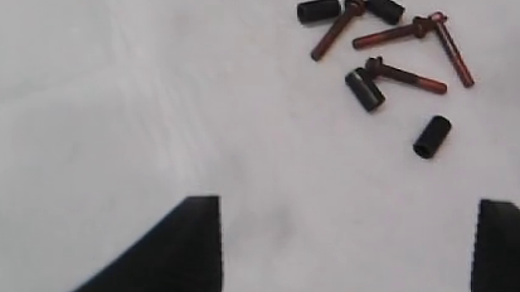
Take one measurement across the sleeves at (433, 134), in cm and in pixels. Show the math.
Real size: about 3.7 cm
Edge pixels: (419, 156), (445, 117)
Size in the image = sqrt((445 - 419)^2 + (156 - 117)^2) = 47 px
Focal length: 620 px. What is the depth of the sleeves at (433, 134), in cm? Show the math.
Distance from the camera = focal length * real size / size in the image = 620 * 3.7 / 47 = 48.8 cm
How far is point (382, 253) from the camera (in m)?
0.430
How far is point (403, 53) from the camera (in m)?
0.523
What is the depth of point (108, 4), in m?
0.461
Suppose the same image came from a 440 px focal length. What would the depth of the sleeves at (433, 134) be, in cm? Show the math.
Distance from the camera = focal length * real size / size in the image = 440 * 3.7 / 47 = 34.6 cm
